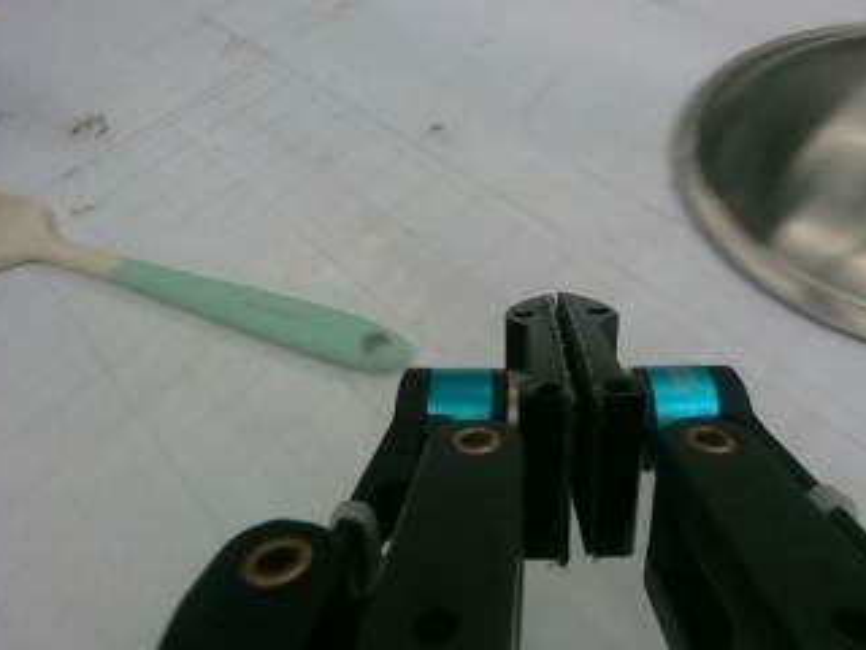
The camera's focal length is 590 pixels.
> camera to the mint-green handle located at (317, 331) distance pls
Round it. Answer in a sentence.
Relative to the camera, the mint-green handle located at (317, 331) sits at a depth of 17 cm.
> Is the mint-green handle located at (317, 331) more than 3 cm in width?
No
